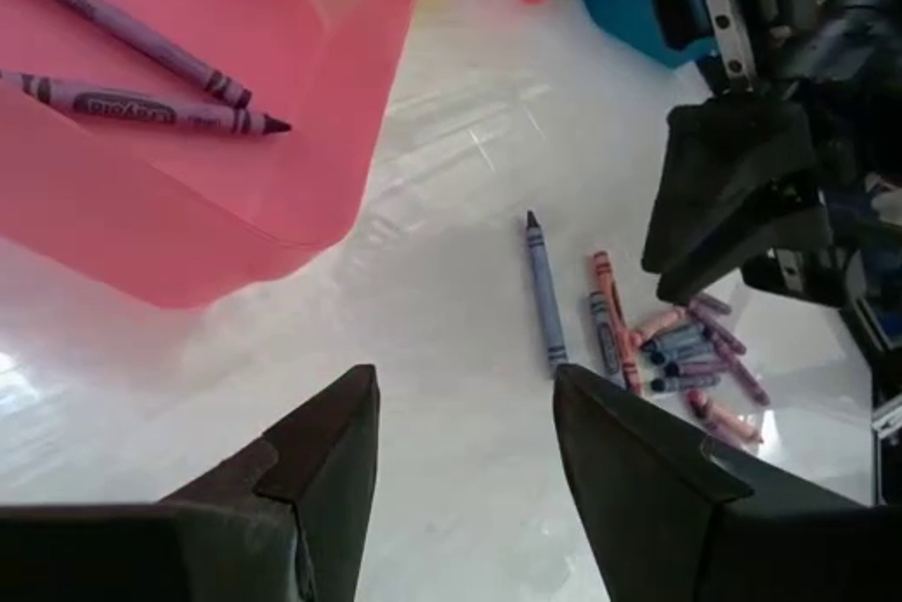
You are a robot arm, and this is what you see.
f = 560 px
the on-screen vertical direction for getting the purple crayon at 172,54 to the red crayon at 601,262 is down
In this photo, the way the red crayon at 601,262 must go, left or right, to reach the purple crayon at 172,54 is left.
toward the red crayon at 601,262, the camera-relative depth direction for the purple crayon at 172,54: farther
